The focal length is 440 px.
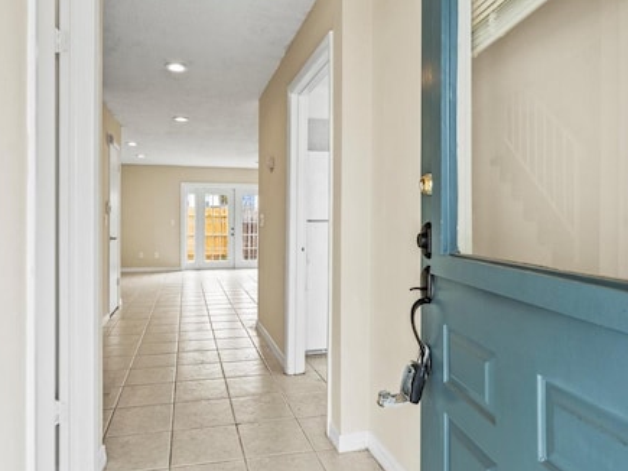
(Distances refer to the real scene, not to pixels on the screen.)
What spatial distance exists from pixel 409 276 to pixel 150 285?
6.27 meters

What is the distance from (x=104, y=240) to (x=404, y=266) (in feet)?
11.7

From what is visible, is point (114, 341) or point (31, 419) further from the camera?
point (114, 341)

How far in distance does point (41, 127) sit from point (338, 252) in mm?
1332

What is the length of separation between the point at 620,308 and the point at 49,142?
1699 millimetres

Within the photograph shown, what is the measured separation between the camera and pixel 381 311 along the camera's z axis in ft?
6.41

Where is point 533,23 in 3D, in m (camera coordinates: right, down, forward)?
(0.50, -0.48, 1.02)

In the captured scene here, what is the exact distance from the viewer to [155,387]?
279cm

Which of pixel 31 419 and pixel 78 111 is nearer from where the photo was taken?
pixel 31 419

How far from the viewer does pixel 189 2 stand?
7.68ft

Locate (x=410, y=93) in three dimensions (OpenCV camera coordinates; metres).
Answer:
(0.36, -0.55, 1.68)

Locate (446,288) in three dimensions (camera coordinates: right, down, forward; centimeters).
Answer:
(32, 13, 109)

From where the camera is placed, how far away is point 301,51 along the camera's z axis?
2.72 metres

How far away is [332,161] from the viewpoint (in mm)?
2141

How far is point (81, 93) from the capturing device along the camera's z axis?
1.60 metres

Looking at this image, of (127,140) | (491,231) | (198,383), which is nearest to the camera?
(491,231)

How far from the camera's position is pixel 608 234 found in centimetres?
81

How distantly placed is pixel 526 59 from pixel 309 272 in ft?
9.01

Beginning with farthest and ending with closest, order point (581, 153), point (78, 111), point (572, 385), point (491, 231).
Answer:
point (78, 111), point (491, 231), point (581, 153), point (572, 385)

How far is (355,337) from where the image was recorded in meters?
2.08

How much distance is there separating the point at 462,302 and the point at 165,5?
2298mm

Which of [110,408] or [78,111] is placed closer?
[78,111]

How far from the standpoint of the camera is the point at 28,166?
3.28 ft
